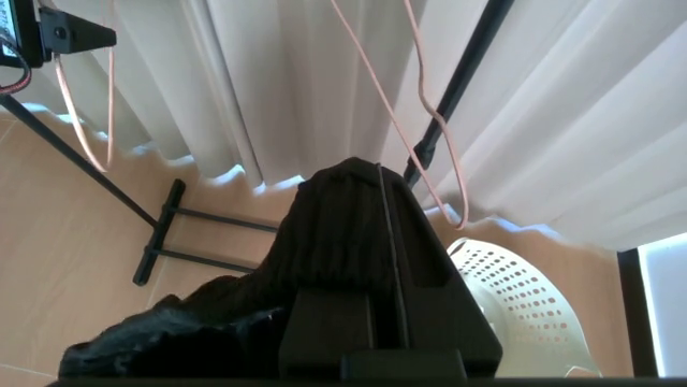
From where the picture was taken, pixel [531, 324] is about 1099 millimetres away.
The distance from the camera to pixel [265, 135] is 1084 millimetres.
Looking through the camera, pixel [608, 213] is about 1141 millimetres away.
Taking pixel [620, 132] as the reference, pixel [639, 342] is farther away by 431 millimetres.
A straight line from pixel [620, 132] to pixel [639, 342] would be 881 millimetres long.
